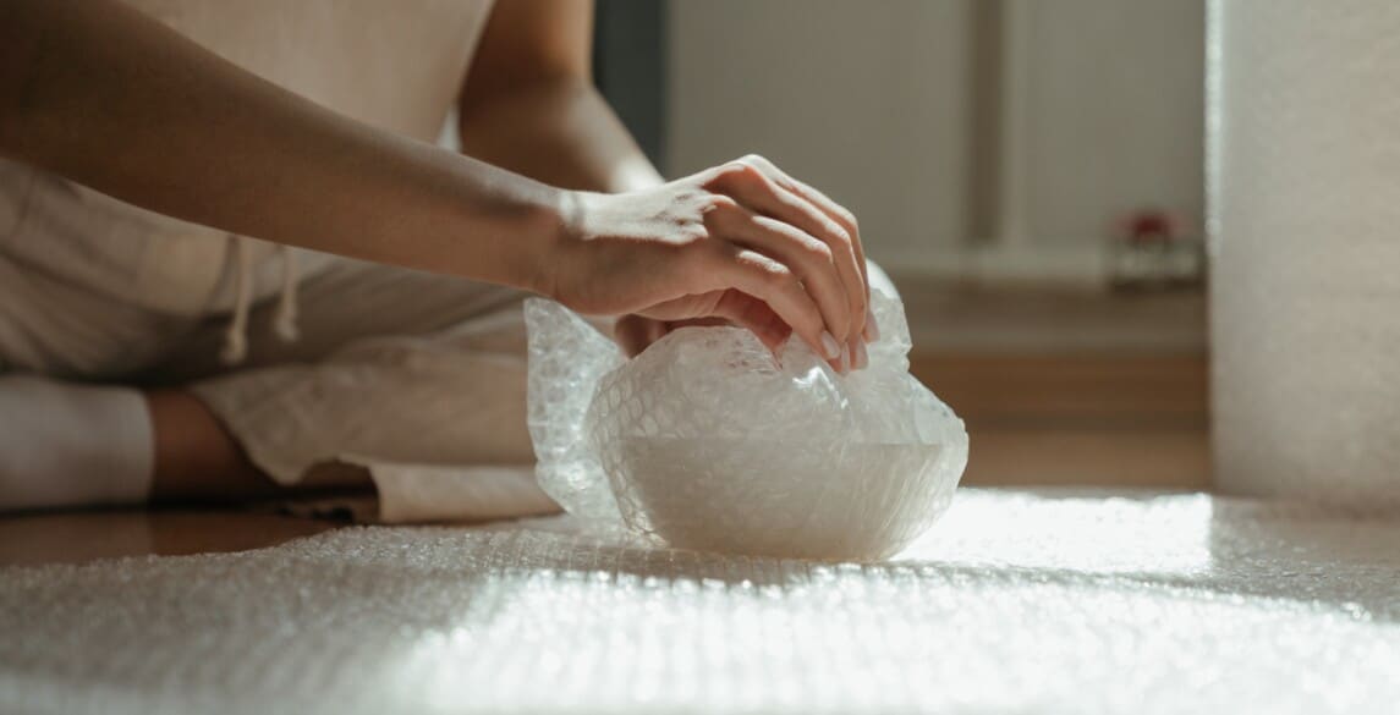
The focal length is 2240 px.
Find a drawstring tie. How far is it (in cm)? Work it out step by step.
Pixel: (247, 296)
Opposite edges: (241, 361), (278, 247)
Apparent size = √((278 − 241)² + (361 − 247)²) = 120 px
True size ≈ 7.0 cm
Distance = focal length × true size / apparent size = 2240 × 7.0 / 120 = 130.7 cm
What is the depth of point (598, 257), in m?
1.002
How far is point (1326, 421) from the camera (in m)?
1.266
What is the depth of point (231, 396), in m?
1.327
